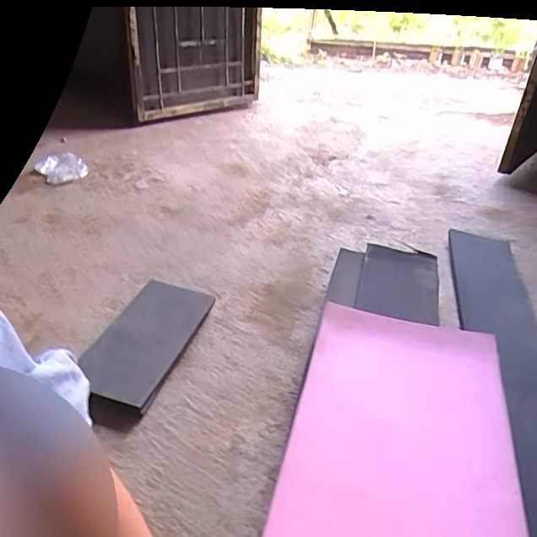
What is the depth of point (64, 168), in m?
1.423
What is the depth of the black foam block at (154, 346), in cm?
81.5
